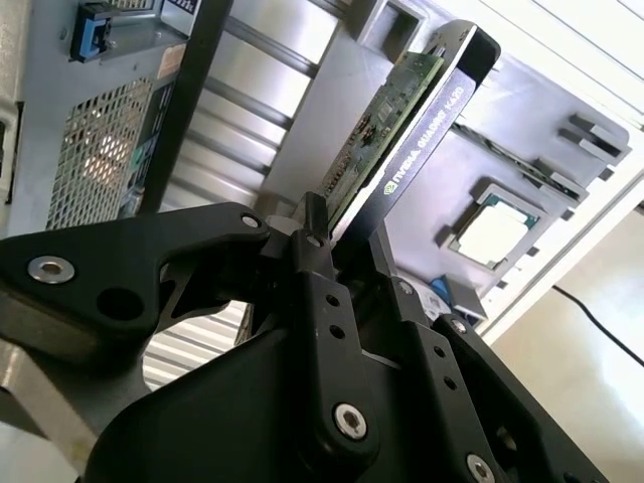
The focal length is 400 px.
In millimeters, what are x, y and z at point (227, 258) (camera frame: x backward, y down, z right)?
(-103, 5, -24)

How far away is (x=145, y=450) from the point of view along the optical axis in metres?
0.051

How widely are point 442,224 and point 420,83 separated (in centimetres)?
20.9

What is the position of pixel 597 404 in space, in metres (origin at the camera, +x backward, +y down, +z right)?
(-1.784, 0.741, 1.252)

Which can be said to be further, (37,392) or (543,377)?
(543,377)

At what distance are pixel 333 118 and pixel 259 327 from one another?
20.4cm

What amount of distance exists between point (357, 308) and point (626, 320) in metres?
1.839

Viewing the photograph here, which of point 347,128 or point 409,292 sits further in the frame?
point 347,128

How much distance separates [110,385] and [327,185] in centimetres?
10.8

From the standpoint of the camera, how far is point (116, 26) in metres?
0.173

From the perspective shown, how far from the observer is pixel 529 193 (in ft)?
0.983

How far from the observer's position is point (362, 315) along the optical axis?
122 millimetres

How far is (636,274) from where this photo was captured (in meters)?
1.408

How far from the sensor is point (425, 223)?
12.39 inches

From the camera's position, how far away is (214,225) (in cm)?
9.8

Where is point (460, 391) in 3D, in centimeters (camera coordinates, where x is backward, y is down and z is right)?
(-8.1, 3.1, 2.8)

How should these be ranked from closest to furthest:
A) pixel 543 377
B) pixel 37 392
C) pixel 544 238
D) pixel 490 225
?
pixel 37 392 < pixel 490 225 < pixel 544 238 < pixel 543 377

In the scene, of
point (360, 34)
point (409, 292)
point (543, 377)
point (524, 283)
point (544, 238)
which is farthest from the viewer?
point (543, 377)

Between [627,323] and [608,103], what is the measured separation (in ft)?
5.402

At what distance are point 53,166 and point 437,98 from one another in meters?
0.133

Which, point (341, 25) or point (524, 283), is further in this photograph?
point (524, 283)

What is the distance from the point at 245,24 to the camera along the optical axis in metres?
0.248

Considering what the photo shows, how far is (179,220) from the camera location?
3.64 inches
